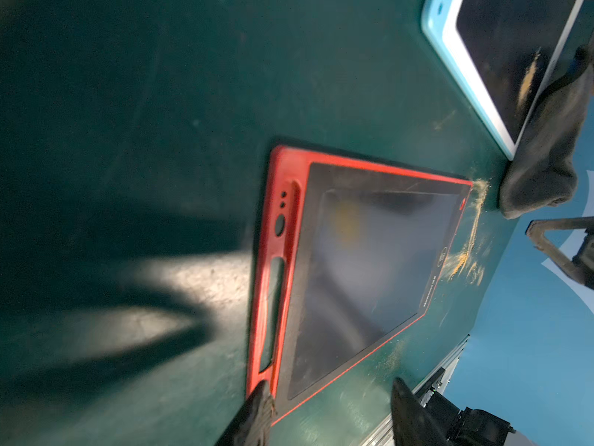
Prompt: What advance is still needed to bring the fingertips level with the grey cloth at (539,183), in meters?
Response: Close to 0.235 m.

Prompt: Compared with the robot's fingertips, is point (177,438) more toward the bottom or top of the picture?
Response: Point (177,438) is closer to the bottom edge than the robot's fingertips.

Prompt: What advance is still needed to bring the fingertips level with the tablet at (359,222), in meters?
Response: Close to 0.062 m.

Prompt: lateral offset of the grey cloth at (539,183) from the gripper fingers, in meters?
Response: Maybe 0.253 m to the right.

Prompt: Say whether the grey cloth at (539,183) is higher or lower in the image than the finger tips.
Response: In the image, the grey cloth at (539,183) appears higher than the finger tips.

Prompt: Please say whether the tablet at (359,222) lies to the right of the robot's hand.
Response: Yes.

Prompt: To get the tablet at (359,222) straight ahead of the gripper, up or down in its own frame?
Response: It's up in the gripper's frame.

